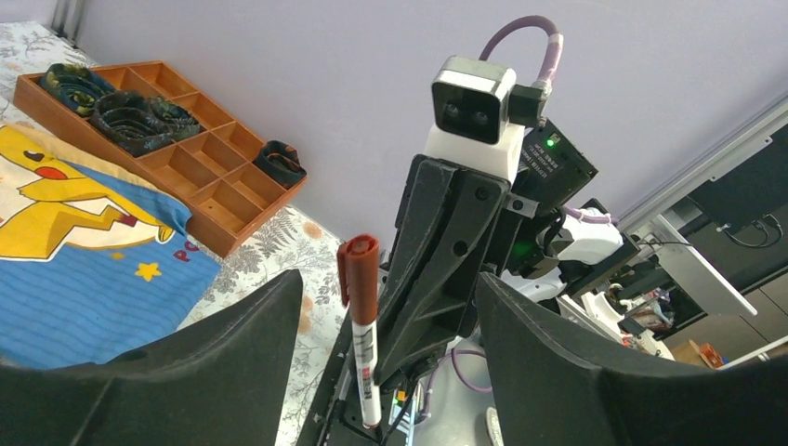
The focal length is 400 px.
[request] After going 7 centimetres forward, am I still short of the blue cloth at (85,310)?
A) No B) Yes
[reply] B
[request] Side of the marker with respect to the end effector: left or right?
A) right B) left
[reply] B
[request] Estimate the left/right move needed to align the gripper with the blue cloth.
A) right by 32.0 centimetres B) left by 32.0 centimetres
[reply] B
